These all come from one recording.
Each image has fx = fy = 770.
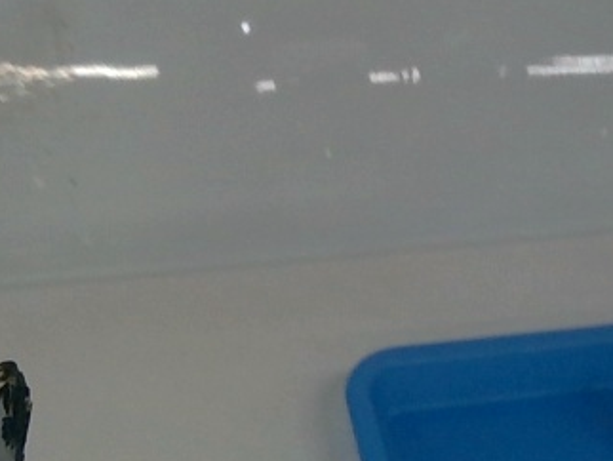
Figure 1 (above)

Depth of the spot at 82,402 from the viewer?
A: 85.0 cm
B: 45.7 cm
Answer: B
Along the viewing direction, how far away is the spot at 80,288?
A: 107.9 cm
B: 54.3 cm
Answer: B
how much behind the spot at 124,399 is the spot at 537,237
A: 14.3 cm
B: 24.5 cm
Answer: A
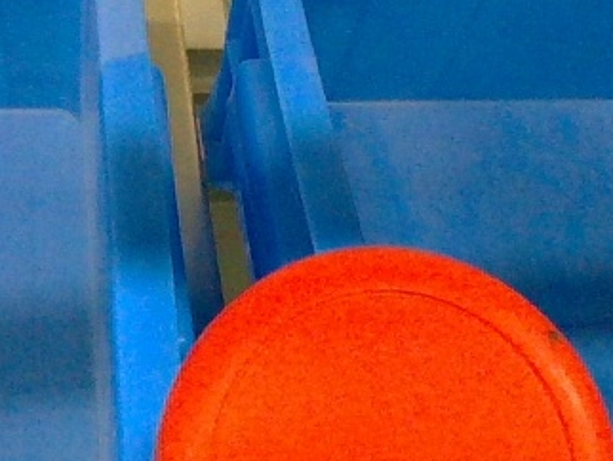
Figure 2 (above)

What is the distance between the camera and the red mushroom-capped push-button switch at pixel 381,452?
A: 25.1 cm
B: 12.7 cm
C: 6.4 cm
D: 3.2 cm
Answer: C
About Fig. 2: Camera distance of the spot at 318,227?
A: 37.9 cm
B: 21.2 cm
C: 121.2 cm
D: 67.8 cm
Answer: B
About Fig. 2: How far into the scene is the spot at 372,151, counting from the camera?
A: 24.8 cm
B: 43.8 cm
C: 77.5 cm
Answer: B
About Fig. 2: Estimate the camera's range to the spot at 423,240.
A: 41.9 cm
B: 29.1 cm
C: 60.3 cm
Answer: A
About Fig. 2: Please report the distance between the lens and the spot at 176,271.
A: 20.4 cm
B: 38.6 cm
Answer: A
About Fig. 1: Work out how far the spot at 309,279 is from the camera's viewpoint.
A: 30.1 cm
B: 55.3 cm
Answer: B
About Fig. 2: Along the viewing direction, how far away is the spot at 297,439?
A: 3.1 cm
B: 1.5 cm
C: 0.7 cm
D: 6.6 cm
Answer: D
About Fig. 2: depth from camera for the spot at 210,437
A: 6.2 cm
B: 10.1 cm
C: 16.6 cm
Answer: A
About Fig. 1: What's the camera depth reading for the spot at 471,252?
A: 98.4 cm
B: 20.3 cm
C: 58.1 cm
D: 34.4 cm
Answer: C
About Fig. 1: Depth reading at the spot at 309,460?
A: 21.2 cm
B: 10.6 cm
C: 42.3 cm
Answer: C
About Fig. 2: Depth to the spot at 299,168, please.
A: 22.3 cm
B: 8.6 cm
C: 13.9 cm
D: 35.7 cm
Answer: A
